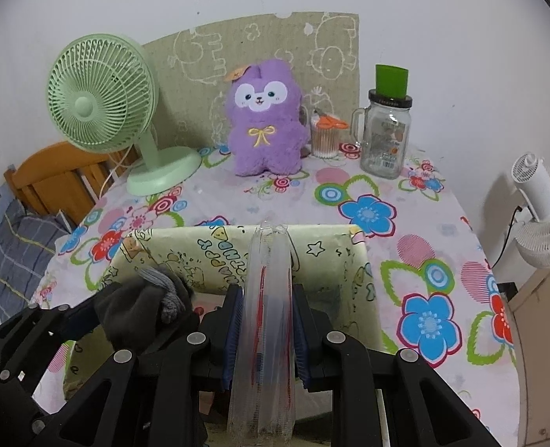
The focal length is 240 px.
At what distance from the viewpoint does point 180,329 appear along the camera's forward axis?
10.8 cm

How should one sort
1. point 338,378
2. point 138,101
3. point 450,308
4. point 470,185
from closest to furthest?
point 338,378
point 450,308
point 138,101
point 470,185

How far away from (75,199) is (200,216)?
0.704 metres

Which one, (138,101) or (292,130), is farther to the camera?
(292,130)

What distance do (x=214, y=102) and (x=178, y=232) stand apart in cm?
39.0

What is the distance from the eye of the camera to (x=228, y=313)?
0.091 m

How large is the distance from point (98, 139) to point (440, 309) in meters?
0.515

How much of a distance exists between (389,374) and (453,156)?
0.597 metres

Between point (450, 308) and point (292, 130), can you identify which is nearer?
point (450, 308)

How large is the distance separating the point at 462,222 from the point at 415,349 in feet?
0.731

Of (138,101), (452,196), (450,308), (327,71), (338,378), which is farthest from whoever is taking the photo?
(327,71)

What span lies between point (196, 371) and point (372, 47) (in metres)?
0.517

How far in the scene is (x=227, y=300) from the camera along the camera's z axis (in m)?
0.100

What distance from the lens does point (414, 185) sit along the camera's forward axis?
359 mm

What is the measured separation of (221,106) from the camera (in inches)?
18.36

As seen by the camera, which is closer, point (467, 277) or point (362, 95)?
point (467, 277)

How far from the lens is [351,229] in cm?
16.6

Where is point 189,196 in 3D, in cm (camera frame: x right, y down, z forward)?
(-14.5, -4.7, 39.1)

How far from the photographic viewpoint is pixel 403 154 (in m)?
0.343

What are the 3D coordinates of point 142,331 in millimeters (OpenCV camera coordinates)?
(-64, 53, 96)

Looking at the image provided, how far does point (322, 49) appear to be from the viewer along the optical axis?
0.362m

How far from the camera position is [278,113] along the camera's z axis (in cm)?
36.4

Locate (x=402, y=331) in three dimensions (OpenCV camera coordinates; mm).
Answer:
(124, 103, 194)
